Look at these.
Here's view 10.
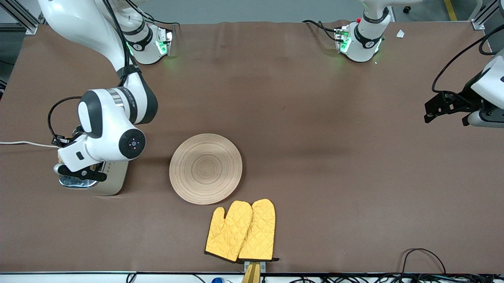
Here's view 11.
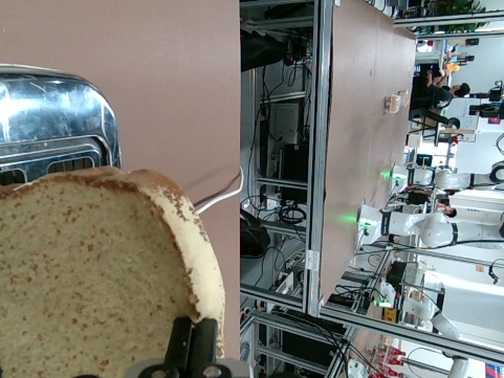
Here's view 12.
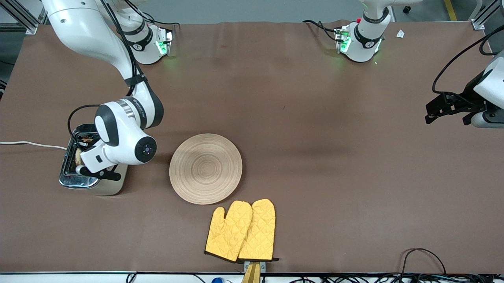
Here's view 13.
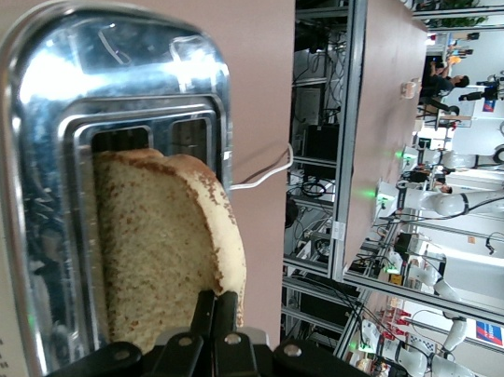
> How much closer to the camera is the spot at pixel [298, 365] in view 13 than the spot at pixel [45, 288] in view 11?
0.082 meters
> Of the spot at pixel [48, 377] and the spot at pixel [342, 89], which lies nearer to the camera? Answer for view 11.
the spot at pixel [48, 377]
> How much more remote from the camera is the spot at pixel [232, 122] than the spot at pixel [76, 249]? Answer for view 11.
0.635 meters
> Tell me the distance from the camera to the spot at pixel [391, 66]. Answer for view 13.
1.805 meters
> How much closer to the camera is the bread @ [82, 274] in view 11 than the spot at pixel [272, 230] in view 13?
0.629 meters
